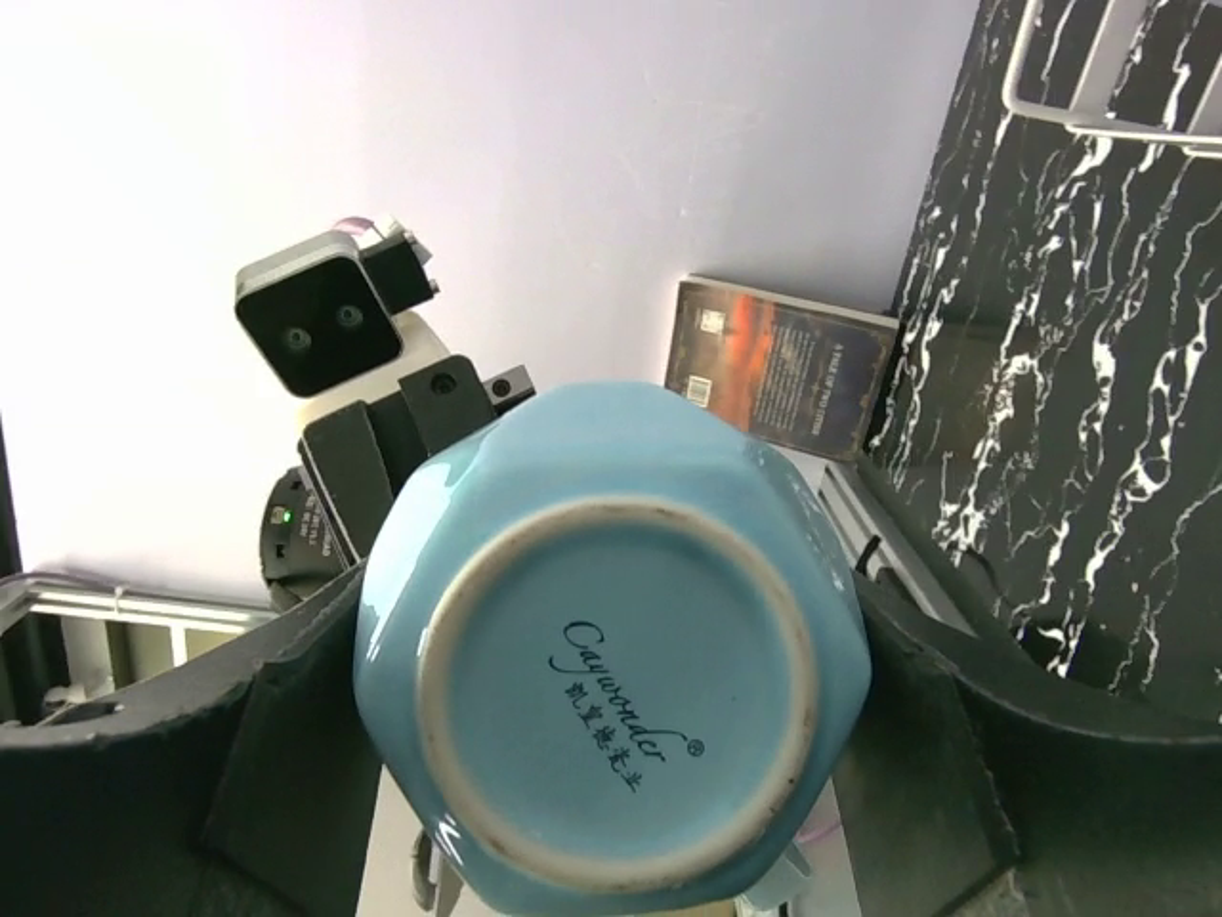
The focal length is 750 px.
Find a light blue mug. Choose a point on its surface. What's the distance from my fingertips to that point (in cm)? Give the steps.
Where the fingertips would meet: pixel (609, 564), depth: about 14.9 cm
Light blue mug: pixel (613, 660), depth: about 8.7 cm
Forward = object depth - fingertip depth = 8.7 - 14.9 = -6.2 cm
Right of the fingertips: about 0.1 cm
Down from the fingertips: about 0.3 cm
Total distance = sqrt(forward^2 + right^2 + down^2) = sqrt((-6.2)^2 + 0.1^2 + 0.3^2) = 6.2 cm
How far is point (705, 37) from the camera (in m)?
0.663
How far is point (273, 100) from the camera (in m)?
0.680
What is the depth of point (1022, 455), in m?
0.482
